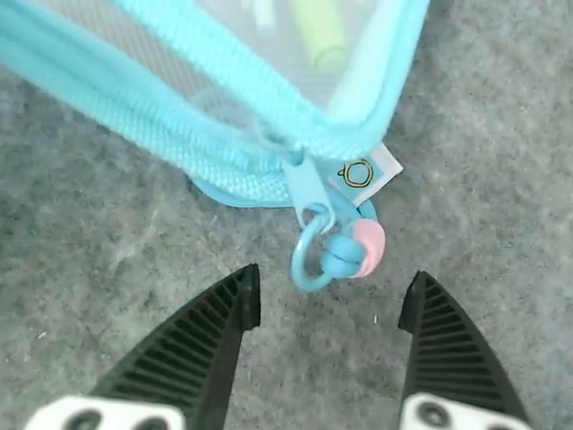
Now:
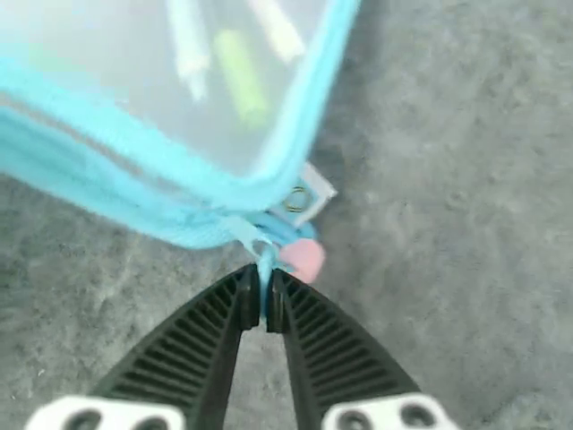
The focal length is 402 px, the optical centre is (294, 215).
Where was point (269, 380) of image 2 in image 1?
[301, 372]
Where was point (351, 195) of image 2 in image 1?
[412, 173]
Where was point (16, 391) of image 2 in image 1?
[11, 353]
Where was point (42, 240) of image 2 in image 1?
[56, 184]
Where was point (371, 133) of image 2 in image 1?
[438, 106]
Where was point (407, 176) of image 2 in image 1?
[475, 157]
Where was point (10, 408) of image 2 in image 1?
[0, 374]
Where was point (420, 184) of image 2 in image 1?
[488, 169]
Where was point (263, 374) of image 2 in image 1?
[295, 364]
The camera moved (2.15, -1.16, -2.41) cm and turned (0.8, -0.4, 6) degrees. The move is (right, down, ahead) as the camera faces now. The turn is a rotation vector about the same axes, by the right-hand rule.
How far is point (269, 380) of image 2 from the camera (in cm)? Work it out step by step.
Match in image 1: (301, 372)
Lens distortion: small
Corrected for the turn = (301, 372) rotated by (-0.8, 0.4, -6) degrees = (321, 377)
Shift in x = 321 - 269 = 52 px
Pixels from centre = 321 - 294 = 27 px
Depth = (focal length × move right - pixels from centre × move ahead) / shift = (402 × 2.15 - 27 × (-2.41)) / 52 = (864.3 - (-65.07)) / 52 = 929.37 / 52 = 17.9 cm
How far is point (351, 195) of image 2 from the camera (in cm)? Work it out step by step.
Match in image 1: (412, 173)
Lens distortion: small
Corrected for the turn = (412, 173) rotated by (-0.8, 0.4, -6) degrees = (410, 166)
Shift in x = 410 - 351 = 59 px
Pixels from centre = 410 - 294 = 116 px
Depth = (focal length × move right - pixels from centre × move ahead) / shift = (402 × 2.15 - 116 × (-2.41)) / 59 = (864.3 - (-279.56)) / 59 = 1143.86 / 59 = 19.4 cm
